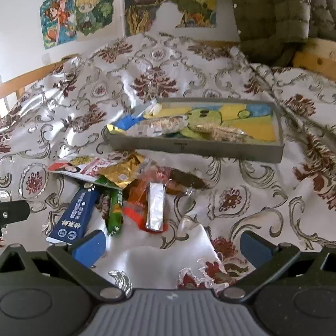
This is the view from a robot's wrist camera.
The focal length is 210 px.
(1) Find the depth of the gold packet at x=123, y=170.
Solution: 33.9 cm.
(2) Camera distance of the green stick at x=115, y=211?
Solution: 27.5 cm.
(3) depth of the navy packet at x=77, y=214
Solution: 26.0 cm.
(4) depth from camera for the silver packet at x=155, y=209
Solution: 27.5 cm.
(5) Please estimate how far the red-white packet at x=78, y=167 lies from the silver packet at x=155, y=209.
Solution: 16.4 cm.
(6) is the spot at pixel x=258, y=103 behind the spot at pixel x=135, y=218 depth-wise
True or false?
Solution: True.
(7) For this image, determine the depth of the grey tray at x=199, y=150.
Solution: 35.9 cm.
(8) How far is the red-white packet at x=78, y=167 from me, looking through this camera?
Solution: 34.2 cm.
